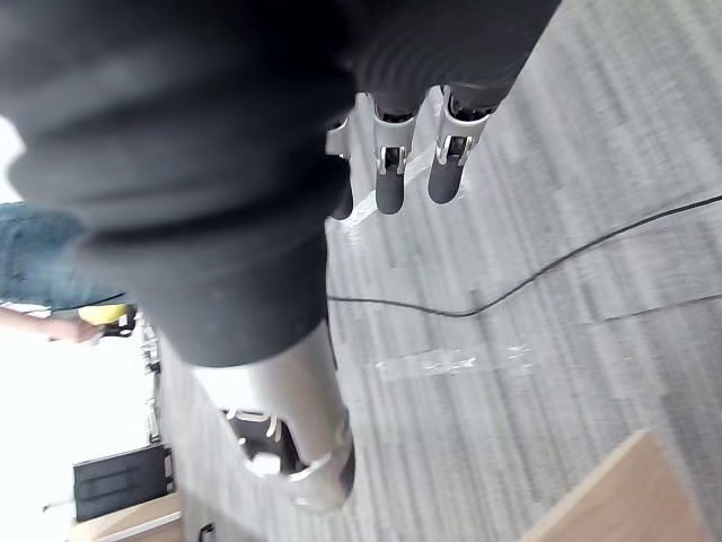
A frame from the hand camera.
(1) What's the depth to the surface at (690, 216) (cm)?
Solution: 48.6 centimeters
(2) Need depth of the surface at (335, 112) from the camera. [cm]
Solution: 6.6 centimeters
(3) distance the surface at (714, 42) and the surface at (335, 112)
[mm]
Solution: 712 millimeters
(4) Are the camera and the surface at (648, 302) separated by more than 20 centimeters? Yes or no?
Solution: Yes
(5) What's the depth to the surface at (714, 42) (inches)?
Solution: 18.1 inches
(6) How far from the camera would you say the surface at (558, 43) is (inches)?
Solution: 24.6 inches
